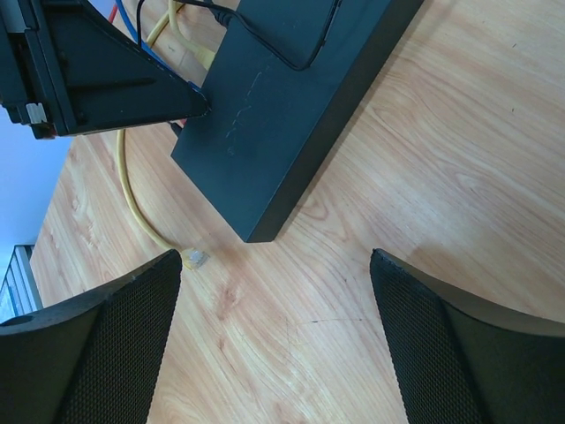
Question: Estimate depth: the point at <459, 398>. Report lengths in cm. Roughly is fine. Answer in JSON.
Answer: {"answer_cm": 8}

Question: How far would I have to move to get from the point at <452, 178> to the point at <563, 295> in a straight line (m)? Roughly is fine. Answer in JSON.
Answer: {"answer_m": 0.06}

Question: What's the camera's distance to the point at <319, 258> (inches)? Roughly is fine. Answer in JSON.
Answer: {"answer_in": 8}

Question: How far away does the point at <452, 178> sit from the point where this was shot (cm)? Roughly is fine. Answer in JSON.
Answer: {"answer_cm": 16}

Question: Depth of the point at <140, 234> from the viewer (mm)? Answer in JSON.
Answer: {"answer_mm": 319}

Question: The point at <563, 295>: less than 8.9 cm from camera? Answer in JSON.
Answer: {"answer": false}

